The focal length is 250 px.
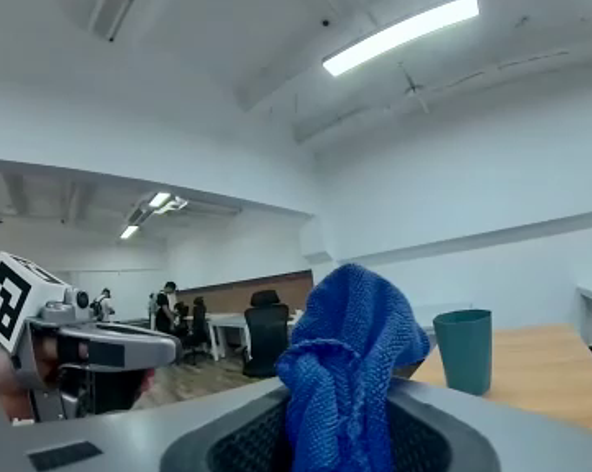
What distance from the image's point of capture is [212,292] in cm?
588.6

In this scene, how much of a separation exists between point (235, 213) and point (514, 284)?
16.193 ft

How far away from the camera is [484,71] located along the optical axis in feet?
6.31

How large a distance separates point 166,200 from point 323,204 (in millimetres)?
2831

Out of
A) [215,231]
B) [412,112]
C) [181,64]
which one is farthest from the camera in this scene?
[215,231]

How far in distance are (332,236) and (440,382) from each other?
9.374 feet

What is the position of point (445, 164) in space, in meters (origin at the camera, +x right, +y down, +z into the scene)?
(1.762, -0.891, 2.621)

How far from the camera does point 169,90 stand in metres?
2.19

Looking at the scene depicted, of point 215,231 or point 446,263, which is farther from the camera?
point 215,231

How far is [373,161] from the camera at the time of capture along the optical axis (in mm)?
3263

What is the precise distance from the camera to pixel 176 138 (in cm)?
219.2

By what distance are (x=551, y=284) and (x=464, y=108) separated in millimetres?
2285

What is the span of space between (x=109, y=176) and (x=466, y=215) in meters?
3.46

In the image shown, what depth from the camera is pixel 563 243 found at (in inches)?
68.44

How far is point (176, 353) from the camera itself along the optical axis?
21.0 centimetres

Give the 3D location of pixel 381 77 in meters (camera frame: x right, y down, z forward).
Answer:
(0.947, -1.888, 2.577)

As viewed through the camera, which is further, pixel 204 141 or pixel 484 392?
pixel 204 141

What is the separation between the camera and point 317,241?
3.57 metres

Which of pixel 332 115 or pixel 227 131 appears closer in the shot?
pixel 227 131

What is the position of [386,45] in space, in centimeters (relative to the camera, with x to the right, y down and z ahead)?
(64.4, -149.7, 160.1)

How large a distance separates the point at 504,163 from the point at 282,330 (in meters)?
3.23

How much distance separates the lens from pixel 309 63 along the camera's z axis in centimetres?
230.8

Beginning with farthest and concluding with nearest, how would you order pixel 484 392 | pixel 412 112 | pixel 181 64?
1. pixel 412 112
2. pixel 181 64
3. pixel 484 392
